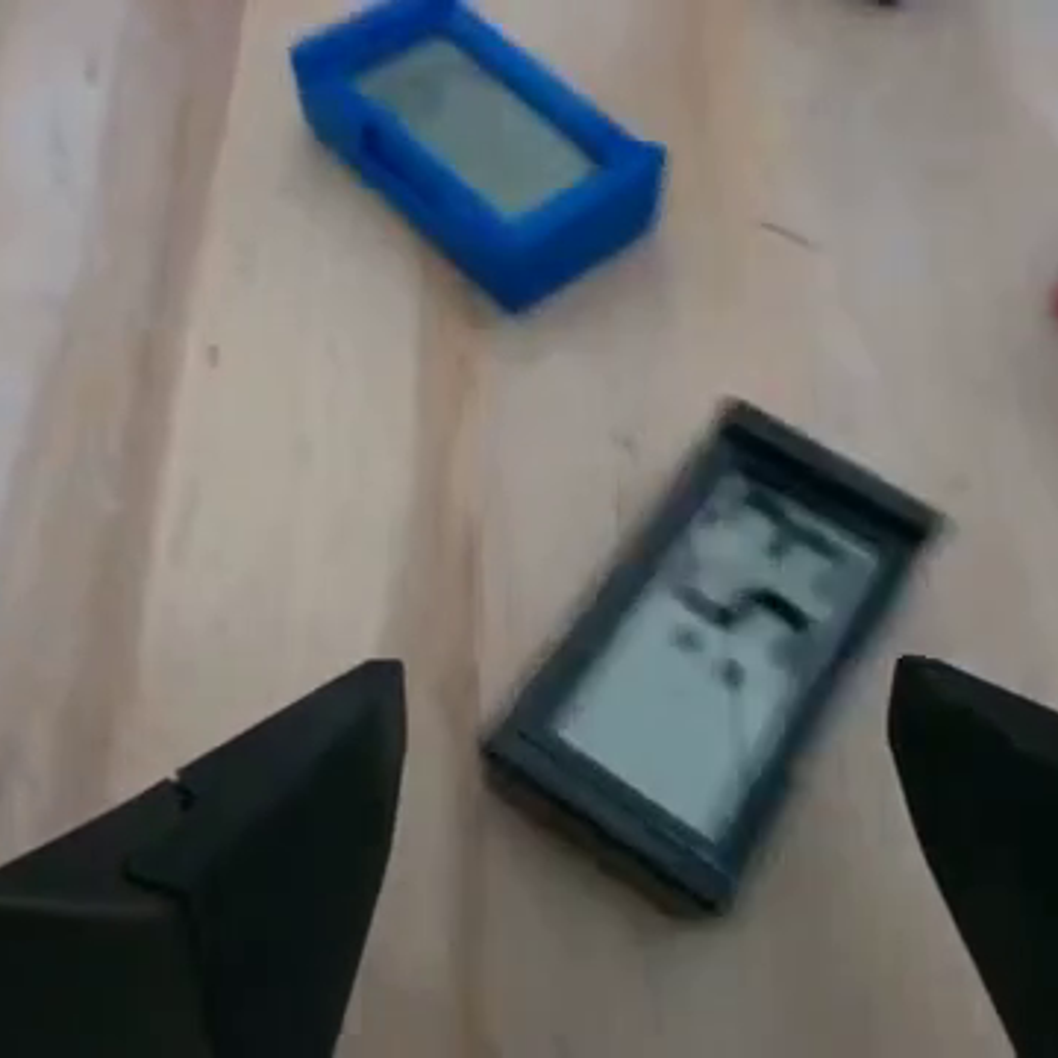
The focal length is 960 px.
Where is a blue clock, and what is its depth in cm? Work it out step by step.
Position in the image: (495, 157)
Endpoints: (405, 213), (537, 63)
Apparent span = sqrt((537 - 405)^2 + (213 - 63)^2) = 200 px
Real span: about 3.6 cm
Depth = focal length * real span / apparent span = 960 * 3.6 / 200 = 17.3 cm
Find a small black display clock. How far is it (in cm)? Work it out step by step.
Position in the image: (650, 739)
Endpoints: (596, 592), (819, 718)
Apparent span = sqrt((819 - 596)^2 + (718 - 592)^2) = 256 px
Real span: about 3.2 cm
Depth = focal length * real span / apparent span = 960 * 3.2 / 256 = 12.0 cm
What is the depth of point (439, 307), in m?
0.160
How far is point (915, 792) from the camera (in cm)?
9.9
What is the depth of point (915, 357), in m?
0.159
